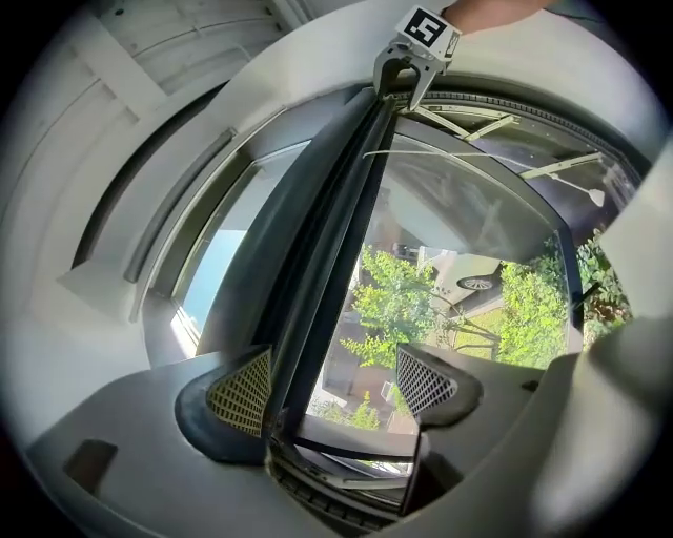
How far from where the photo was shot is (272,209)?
154mm

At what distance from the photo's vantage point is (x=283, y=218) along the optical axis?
15.1cm

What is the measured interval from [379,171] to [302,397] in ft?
1.27

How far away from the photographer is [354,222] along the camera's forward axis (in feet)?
0.76

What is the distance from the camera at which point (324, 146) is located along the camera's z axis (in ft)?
0.61

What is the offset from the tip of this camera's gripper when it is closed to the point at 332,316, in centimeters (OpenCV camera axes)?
(-1.5, 1.0, 9.1)

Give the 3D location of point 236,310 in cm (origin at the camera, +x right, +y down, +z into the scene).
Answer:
(-9.0, 3.7, 12.4)

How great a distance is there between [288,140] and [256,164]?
0.864 ft

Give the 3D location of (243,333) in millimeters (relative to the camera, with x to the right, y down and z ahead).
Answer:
(-83, 58, 123)

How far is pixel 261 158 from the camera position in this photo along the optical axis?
0.63 meters

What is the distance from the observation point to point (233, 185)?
25.18 inches

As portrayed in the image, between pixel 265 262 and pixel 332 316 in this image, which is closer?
pixel 265 262

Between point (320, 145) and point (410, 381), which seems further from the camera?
point (320, 145)

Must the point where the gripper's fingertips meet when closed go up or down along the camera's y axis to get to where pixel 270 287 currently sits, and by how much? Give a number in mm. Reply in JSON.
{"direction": "up", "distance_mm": 36}

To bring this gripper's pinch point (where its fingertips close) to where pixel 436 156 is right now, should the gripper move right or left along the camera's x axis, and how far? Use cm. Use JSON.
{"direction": "right", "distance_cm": 26.3}

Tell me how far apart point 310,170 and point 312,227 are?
0.07 meters

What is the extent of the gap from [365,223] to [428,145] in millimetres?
354

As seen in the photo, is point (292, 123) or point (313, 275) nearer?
point (313, 275)

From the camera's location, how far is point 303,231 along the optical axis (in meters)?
0.16

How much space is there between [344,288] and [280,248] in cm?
10.3

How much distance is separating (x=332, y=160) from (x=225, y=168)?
0.74 meters

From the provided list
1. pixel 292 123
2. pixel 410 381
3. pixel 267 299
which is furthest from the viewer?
pixel 292 123

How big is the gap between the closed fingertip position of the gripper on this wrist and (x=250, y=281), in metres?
0.10

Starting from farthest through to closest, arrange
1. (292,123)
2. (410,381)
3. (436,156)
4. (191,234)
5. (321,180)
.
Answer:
(191,234) → (292,123) → (436,156) → (321,180) → (410,381)

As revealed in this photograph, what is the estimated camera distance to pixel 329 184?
0.18 m

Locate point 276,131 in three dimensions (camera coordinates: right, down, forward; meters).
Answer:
(-0.236, -0.522, 0.476)

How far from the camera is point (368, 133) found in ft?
0.68
